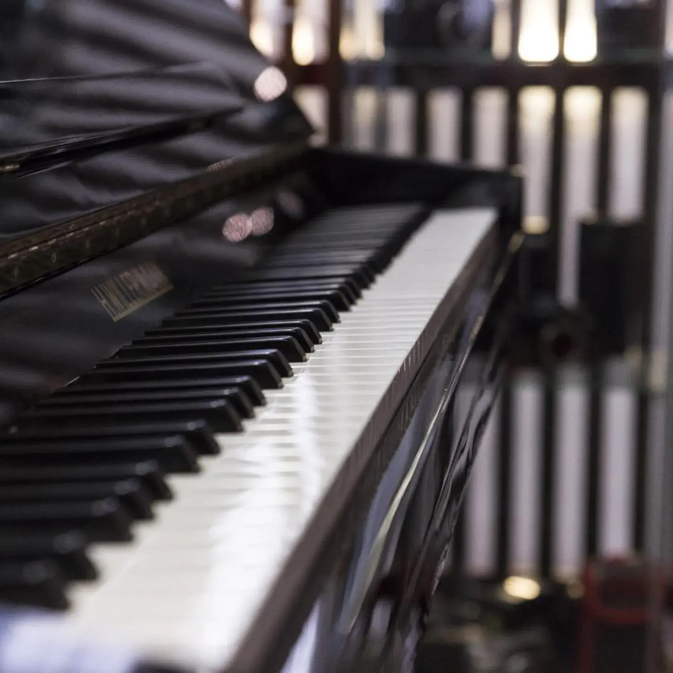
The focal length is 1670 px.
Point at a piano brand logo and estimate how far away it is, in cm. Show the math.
Pixel: (131, 290)
Opposite edges: (100, 303), (165, 275)
Span in pixels = sqrt((165 - 100)^2 + (303 - 275)^2) = 71 px
True span ≈ 3.4 cm
Distance = focal length * true span / span in pixels = 1670 * 3.4 / 71 = 80.0 cm
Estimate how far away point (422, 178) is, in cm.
117.6
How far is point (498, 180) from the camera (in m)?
1.15
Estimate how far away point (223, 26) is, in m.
1.06
